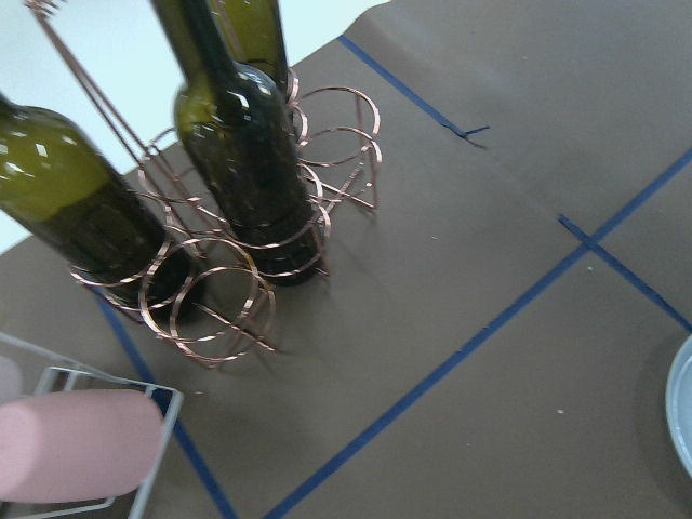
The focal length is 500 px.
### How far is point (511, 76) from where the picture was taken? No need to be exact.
0.58 m

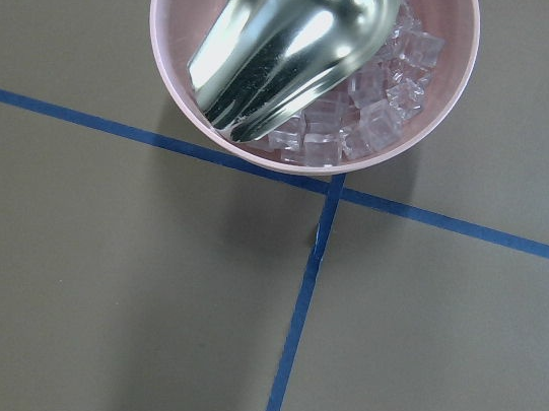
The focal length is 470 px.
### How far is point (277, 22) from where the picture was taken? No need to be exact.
0.30 m

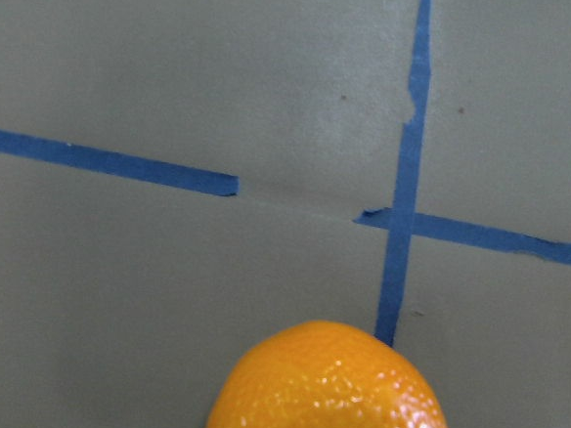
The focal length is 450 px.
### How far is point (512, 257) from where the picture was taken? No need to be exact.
0.20 m

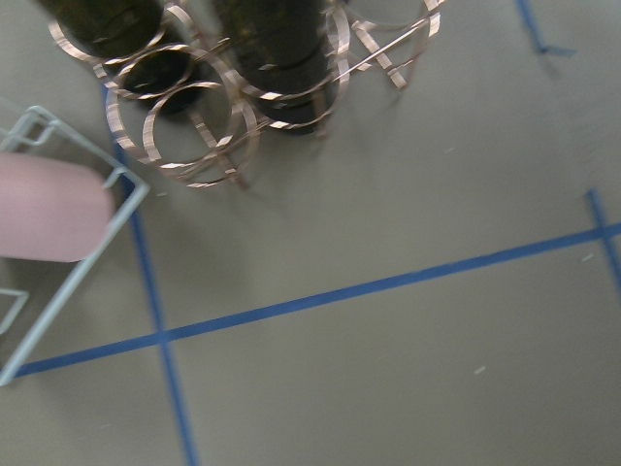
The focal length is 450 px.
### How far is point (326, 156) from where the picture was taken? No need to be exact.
0.41 m

